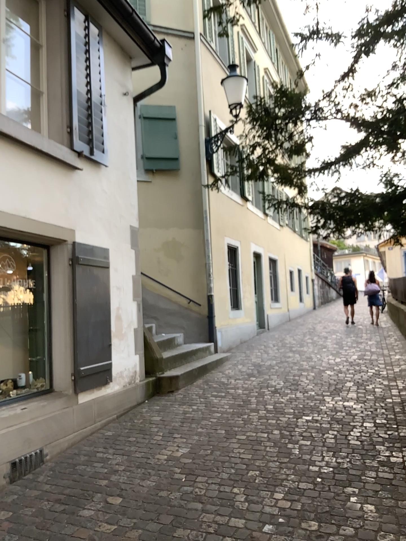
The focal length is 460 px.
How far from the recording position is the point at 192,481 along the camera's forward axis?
3.34m

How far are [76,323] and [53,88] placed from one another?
2.33 metres

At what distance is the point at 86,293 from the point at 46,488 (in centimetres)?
181

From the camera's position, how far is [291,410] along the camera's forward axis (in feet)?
16.1

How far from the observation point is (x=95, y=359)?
4.54 m

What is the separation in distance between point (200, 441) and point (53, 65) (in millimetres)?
3888

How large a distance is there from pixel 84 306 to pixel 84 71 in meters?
2.44

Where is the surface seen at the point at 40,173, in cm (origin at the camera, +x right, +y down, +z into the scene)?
(-146, -85, 406)

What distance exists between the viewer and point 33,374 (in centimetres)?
430

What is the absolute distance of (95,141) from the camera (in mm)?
4785

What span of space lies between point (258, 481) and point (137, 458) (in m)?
1.06

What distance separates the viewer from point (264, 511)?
2.90 meters

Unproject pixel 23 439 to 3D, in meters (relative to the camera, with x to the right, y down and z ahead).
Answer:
(-1.40, 1.33, 3.54)

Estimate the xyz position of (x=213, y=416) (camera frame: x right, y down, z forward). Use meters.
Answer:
(0.10, 1.55, 4.80)

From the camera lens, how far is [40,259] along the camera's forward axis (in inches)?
167

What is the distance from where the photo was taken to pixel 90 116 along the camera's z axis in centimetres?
475

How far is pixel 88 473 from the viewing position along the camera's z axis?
11.5ft
